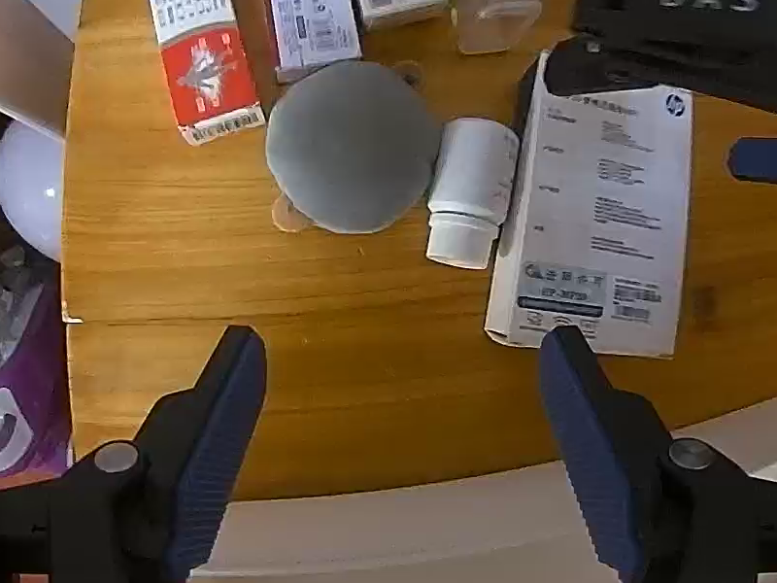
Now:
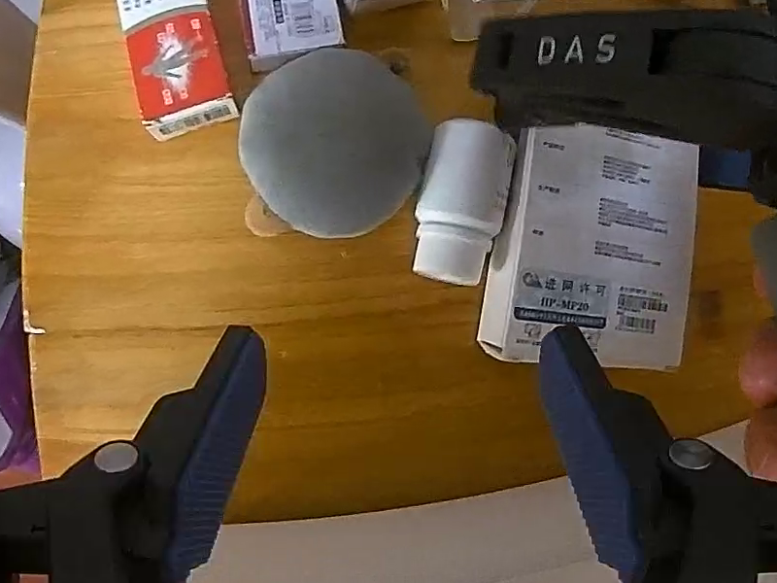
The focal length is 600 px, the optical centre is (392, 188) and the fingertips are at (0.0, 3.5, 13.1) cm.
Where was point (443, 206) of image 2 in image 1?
[456, 196]
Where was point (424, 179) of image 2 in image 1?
[435, 178]
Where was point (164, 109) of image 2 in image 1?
[198, 116]
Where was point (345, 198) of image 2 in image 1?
[362, 198]
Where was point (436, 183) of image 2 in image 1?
[447, 177]
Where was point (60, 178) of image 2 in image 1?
[98, 181]
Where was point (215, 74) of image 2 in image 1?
[244, 84]
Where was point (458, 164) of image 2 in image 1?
[468, 159]
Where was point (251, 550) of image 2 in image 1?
[266, 525]
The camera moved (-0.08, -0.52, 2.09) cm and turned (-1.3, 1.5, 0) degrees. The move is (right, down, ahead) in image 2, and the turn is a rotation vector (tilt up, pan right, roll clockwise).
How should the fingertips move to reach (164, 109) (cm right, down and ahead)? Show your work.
In image 1: (198, 116)
Lens distortion: too large to triangulate
Depth ≈ 20.3 cm
Right of the camera ≈ -8.2 cm
Down from the camera ≈ -2.8 cm
From the fingertips = (right, down, depth) − fingertips = (-8.2, -2.8, 20.3) − (0.0, 3.5, 13.1) = (-8.2, -6.3, 7.2) cm
Would the fingertips close on that exact spot? no
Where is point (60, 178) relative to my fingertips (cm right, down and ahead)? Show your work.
In image 1: (98, 181)
Lens distortion: too large to triangulate
Depth ≈ 21.4 cm
Right of the camera ≈ -13.3 cm
Down from the camera ≈ -0.4 cm
From the fingertips = (right, down, depth) − fingertips = (-13.3, -0.4, 21.4) − (0.0, 3.5, 13.1) = (-13.3, -3.9, 8.3) cm
Would the fingertips close on that exact spot? no
